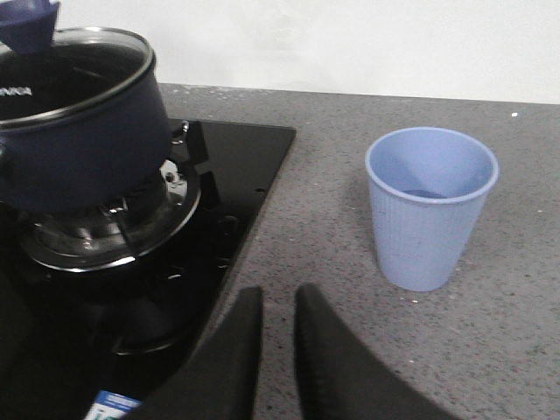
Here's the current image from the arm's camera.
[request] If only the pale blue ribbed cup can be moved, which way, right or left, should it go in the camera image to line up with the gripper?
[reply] left
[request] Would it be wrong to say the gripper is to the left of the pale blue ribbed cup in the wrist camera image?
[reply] no
